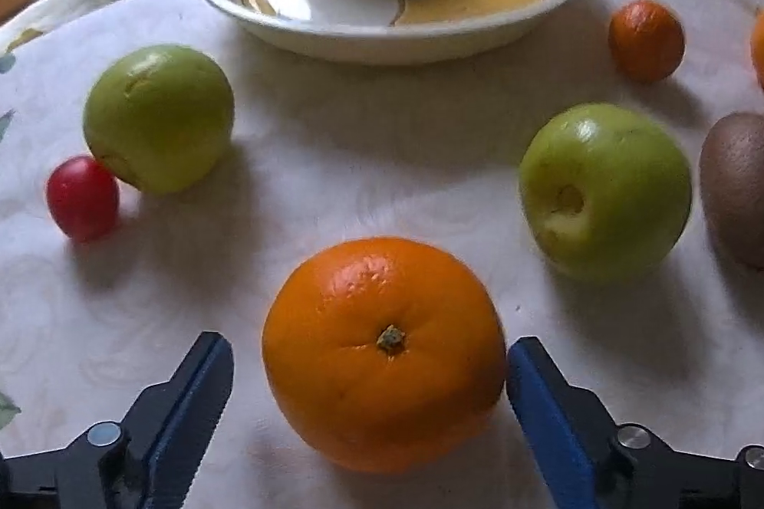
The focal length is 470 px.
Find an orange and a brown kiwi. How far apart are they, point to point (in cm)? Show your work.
Orange: at (384, 346), depth ≈ 9.3 cm
Brown kiwi: at (755, 166), depth ≈ 11.9 cm
Gap in the image plane ≈ 13.3 cm
Depth gap = 11.9 − 9.3 = 2.6 cm
Total distance = √(gap in the image plane² + depth gap²) = √(13.3² + 2.6²) = 13.6 cm
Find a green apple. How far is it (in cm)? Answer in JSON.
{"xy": [606, 191], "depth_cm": 11.0}
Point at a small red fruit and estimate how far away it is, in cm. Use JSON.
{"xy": [82, 191], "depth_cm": 14.5}
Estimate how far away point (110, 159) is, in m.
0.14
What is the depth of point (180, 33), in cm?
22.0
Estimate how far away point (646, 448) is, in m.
0.07
